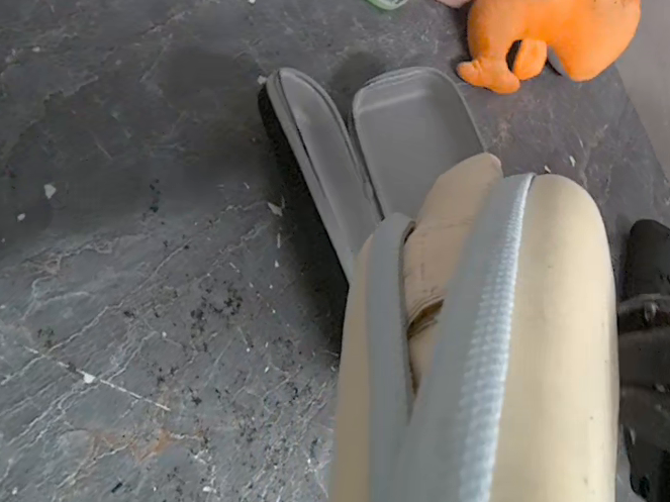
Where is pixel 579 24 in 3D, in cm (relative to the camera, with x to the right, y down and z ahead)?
(21.7, -18.7, 56.5)

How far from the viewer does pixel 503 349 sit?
89 millimetres

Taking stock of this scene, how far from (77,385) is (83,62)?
144 millimetres

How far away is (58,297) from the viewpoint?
0.31 meters

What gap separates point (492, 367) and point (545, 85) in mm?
580

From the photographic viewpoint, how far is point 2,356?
29.1cm

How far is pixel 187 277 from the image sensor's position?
1.133ft

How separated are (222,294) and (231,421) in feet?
0.19

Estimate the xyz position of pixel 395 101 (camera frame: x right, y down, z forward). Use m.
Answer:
(0.044, -0.093, 0.450)

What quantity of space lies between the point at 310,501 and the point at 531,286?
10.85 inches

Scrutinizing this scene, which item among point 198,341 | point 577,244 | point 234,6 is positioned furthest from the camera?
point 234,6

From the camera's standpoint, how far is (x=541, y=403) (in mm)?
84

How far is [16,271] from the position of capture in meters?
0.30

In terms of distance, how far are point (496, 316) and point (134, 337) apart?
0.839ft

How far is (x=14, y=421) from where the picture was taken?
0.29 m

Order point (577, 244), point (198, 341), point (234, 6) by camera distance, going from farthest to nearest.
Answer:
point (234, 6) > point (198, 341) > point (577, 244)

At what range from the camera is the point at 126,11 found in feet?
1.22

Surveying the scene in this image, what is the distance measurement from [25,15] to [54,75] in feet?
0.09

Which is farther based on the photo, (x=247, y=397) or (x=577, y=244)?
(x=247, y=397)

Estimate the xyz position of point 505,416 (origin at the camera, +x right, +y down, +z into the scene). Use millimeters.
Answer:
(22, 19, 83)

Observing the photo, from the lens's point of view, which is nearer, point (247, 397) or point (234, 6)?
point (247, 397)

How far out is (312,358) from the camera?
0.37 metres
